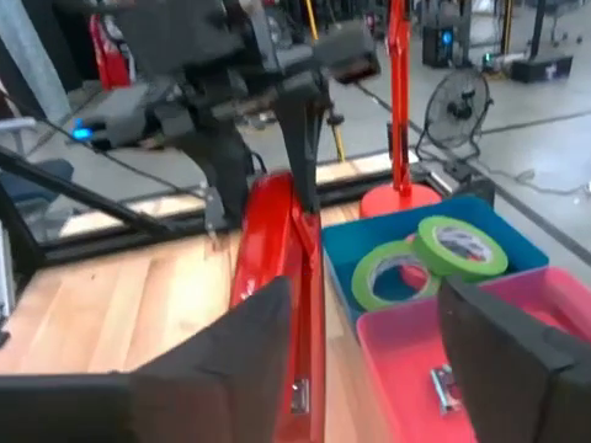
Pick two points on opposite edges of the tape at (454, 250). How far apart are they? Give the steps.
True size ≈ 12.1 cm
Edge pixels: (415, 238), (507, 265)
Size in pixels = √((507 − 415)² + (265 − 238)²) = 96 px
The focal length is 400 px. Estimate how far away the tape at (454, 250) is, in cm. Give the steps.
Distance from the camera = focal length × true size ÷ size in pixels = 400 × 12.1 ÷ 96 = 50.4 cm
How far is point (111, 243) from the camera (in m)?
0.708
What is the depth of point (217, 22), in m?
0.189
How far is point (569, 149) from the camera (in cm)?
277.4
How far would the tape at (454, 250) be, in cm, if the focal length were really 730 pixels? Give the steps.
Distance from the camera = focal length × true size ÷ size in pixels = 730 × 12.1 ÷ 96 = 92.0 cm
